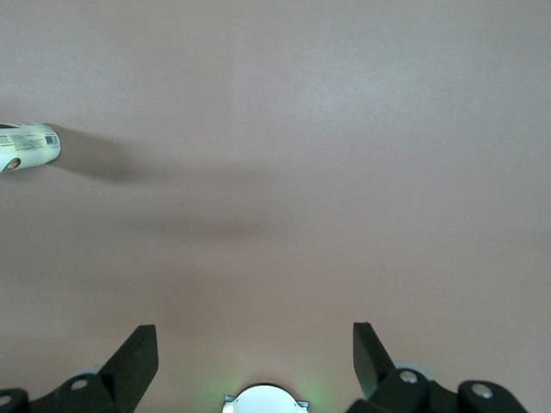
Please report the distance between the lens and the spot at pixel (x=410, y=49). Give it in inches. About 21.7 in
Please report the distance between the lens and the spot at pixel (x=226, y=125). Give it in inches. About 23.2 in
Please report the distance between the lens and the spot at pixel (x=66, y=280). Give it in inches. About 26.4 in
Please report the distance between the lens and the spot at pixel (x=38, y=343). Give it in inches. About 27.9 in
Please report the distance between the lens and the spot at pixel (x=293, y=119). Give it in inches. About 22.9 in
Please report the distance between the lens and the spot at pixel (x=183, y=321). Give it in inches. About 27.0 in
